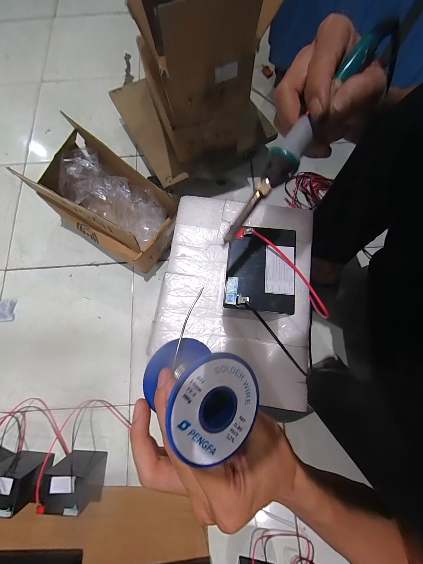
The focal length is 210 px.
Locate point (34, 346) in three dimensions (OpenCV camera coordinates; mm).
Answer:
(-492, 178, 594)

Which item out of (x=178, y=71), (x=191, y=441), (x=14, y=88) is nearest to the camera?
(x=191, y=441)

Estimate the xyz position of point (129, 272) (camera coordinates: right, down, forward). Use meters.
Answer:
(-0.249, -0.030, 0.651)

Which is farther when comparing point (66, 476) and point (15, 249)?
point (15, 249)

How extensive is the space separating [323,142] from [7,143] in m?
1.08

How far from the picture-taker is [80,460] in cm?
50.9

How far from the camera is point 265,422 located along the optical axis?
17.4 centimetres

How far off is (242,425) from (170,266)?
0.23 m

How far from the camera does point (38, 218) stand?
27.29 inches

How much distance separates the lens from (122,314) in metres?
0.62

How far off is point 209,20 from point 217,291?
0.46 m

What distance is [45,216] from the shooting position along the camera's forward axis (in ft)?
2.28

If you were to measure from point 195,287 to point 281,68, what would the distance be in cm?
98.0

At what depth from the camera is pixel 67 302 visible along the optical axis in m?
0.63

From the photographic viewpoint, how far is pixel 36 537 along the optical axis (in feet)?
1.60

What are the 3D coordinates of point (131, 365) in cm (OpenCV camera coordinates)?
(-22.2, 23.1, 59.1)

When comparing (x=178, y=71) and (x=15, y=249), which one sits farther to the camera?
(x=15, y=249)

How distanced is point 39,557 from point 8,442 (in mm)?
264

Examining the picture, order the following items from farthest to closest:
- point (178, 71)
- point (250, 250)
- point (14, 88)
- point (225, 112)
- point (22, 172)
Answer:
1. point (14, 88)
2. point (22, 172)
3. point (225, 112)
4. point (178, 71)
5. point (250, 250)

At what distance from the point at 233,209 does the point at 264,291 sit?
17.8 cm

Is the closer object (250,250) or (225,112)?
(250,250)

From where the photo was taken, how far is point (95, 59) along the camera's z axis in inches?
32.09

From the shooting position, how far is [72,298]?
2.083 ft
